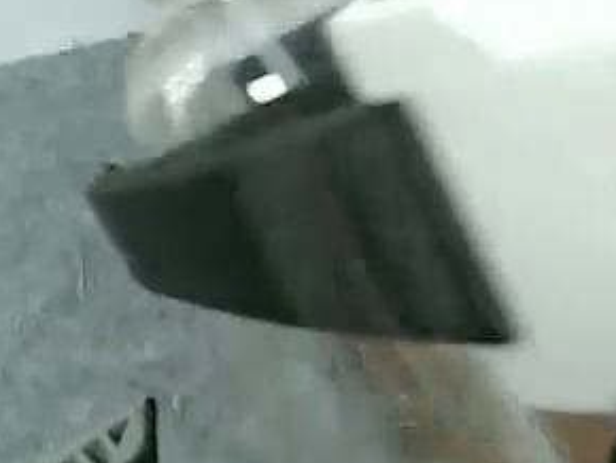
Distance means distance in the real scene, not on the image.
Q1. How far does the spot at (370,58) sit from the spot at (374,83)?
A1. 0.002 metres

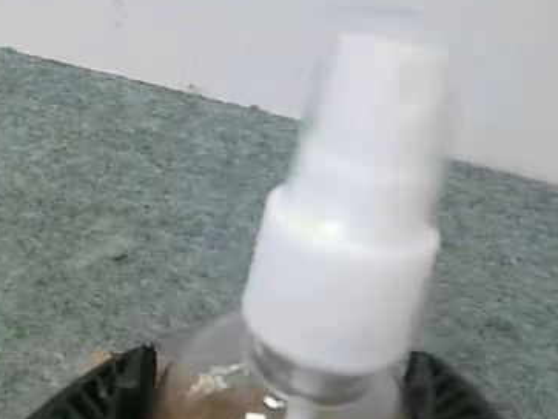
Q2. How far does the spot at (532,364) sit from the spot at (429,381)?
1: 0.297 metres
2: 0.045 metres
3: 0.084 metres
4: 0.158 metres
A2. 4: 0.158 metres

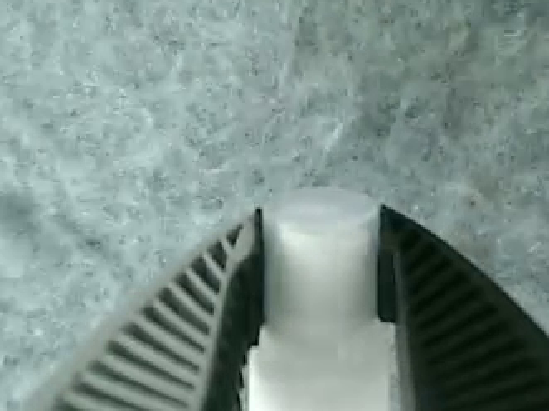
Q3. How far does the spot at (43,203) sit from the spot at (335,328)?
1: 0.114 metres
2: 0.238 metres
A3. 1: 0.114 metres

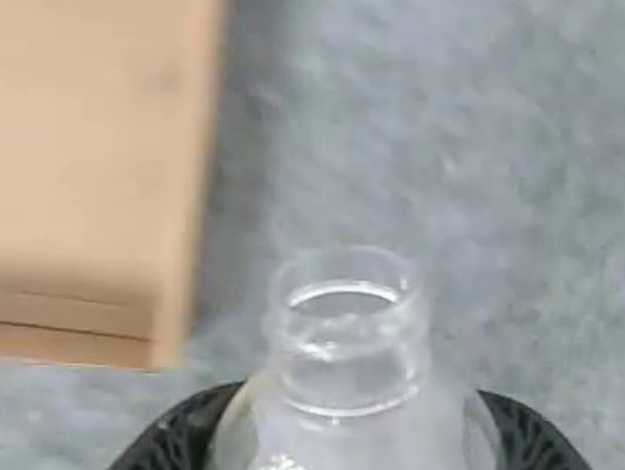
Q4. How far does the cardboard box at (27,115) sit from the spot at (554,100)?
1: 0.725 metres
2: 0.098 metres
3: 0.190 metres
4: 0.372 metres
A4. 3: 0.190 metres

